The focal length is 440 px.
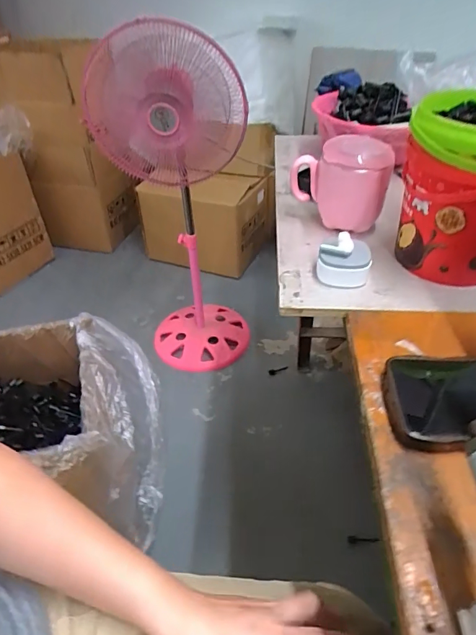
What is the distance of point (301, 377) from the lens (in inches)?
49.75

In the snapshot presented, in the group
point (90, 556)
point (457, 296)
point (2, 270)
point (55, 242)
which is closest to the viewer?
point (90, 556)

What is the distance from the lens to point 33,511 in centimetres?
32.0

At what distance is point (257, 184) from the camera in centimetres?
161.3

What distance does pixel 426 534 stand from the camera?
25.9cm

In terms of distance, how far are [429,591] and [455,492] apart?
0.223ft

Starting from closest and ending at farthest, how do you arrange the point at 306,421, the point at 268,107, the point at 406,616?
the point at 406,616 → the point at 306,421 → the point at 268,107

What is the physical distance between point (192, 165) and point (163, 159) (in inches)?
5.28

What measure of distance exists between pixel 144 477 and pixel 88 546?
0.554 m

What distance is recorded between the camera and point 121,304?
1.610 metres

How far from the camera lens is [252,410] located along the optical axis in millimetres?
1198

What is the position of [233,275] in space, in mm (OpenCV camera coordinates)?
(-16, -168, 1722)

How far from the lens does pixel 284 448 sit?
109.8 centimetres

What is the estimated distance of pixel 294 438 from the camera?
110.9 cm

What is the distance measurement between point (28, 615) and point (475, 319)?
1.409 ft

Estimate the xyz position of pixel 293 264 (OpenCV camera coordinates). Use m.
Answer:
(0.061, -0.059, 0.482)

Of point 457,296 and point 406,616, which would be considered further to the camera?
point 457,296

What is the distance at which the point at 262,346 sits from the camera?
1394mm

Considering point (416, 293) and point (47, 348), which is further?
point (47, 348)

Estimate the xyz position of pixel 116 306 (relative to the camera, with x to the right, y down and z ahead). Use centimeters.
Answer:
(-45.0, -4.2, 161.1)

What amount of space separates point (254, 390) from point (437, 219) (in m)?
0.905

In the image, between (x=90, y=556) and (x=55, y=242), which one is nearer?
(x=90, y=556)

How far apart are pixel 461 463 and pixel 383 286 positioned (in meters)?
0.205
